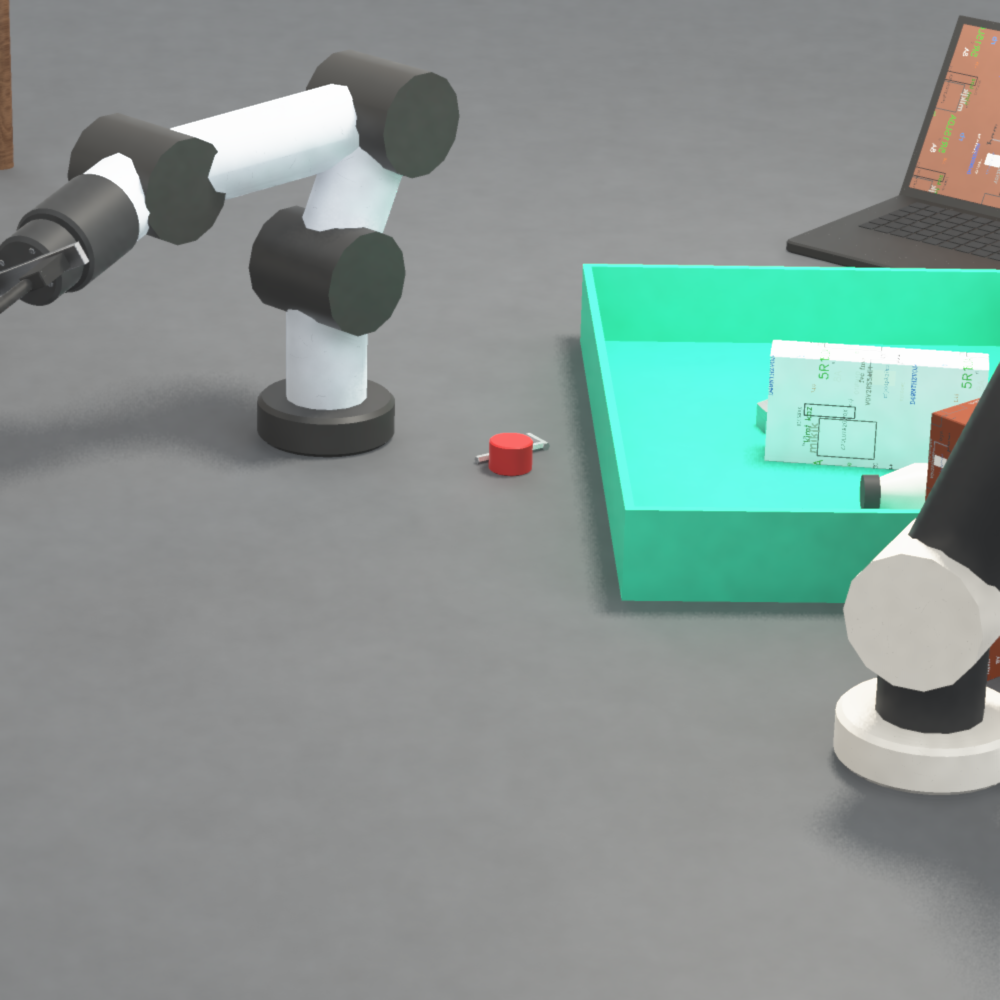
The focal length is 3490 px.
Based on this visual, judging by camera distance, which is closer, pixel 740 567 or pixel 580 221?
pixel 740 567

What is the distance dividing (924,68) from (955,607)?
1.95m

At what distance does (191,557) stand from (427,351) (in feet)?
1.73

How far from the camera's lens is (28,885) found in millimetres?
2228

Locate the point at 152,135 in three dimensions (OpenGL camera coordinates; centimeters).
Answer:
(-28.2, 29.6, -283.6)

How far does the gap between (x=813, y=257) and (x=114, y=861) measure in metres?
1.42

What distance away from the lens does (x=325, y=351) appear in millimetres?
2926

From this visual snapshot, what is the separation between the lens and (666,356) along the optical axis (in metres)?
3.19

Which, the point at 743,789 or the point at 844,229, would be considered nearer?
the point at 743,789

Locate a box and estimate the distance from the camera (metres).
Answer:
(862, 402), 2.918 metres

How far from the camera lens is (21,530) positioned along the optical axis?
2.77 m

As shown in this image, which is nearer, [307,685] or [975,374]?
[307,685]

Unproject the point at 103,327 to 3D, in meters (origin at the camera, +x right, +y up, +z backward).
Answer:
(-0.367, 0.160, -3.233)

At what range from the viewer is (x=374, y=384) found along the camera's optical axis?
3006 millimetres

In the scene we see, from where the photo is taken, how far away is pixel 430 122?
2.91 meters

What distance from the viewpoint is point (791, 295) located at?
3.21 meters

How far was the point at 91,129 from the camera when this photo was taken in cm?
286.9

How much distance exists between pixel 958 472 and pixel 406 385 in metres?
0.88
